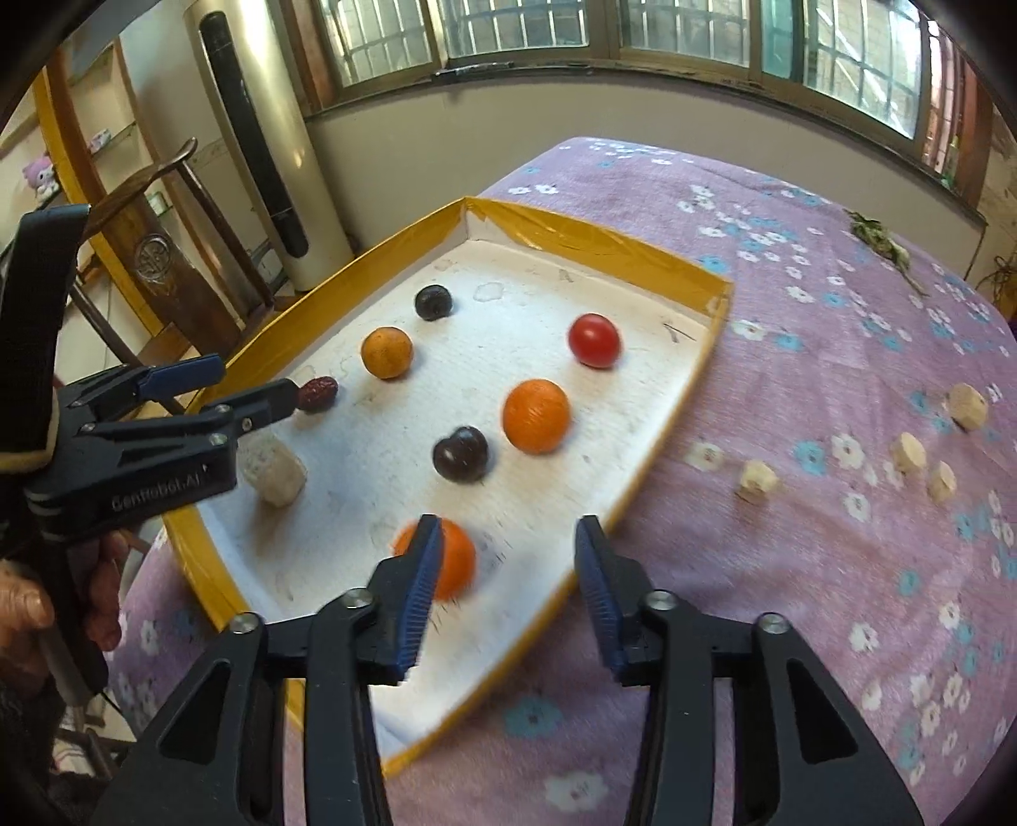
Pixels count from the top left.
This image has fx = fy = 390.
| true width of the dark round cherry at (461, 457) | 26 mm |
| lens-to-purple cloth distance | 206 mm |
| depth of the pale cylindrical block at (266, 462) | 167 mm |
